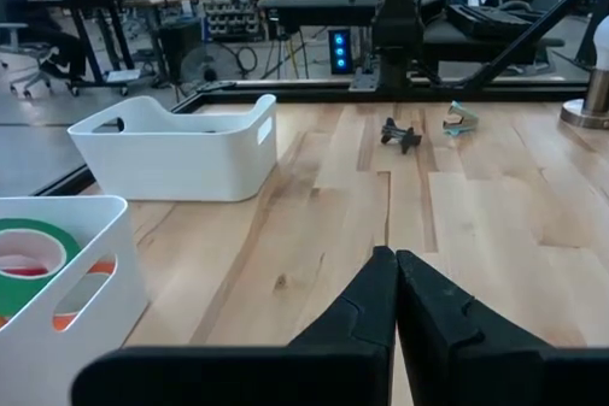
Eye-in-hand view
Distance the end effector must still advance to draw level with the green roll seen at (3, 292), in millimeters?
113 mm more.

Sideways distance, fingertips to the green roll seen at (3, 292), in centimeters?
It's 23.7 cm left.

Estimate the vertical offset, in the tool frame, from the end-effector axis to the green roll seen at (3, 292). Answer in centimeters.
Go 8.5 cm down.

